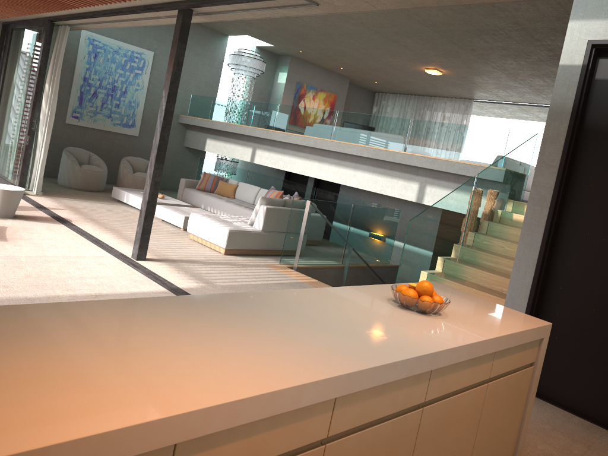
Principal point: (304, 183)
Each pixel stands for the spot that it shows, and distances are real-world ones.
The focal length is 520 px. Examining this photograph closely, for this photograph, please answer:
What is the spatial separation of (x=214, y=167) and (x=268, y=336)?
1175 cm

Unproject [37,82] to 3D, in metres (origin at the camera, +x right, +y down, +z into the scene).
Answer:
(-4.36, -1.66, 8.59)

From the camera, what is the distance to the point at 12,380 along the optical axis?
4.14ft

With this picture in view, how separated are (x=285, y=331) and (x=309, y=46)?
38.9 ft

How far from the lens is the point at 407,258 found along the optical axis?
580 cm

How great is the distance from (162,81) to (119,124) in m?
1.53

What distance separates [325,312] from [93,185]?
30.6 feet

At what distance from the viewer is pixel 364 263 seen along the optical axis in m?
8.58

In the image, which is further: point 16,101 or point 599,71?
point 16,101

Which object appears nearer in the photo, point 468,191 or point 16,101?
point 468,191

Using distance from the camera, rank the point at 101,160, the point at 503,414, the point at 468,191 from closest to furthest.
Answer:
the point at 503,414 → the point at 468,191 → the point at 101,160

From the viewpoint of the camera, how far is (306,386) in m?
1.59

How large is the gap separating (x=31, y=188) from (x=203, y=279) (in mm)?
5090

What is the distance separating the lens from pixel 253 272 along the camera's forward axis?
6665 millimetres

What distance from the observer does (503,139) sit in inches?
300

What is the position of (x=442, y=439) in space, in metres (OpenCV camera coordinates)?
(0.62, 1.15, 2.36)

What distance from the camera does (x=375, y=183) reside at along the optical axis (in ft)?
30.2

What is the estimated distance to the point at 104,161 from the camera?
40.0 ft

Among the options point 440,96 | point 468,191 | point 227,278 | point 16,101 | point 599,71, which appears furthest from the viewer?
point 440,96

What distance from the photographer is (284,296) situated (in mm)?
2487

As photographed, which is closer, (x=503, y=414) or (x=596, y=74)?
(x=503, y=414)

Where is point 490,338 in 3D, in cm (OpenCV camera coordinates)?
(89, 73, 250)

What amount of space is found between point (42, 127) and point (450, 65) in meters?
8.66
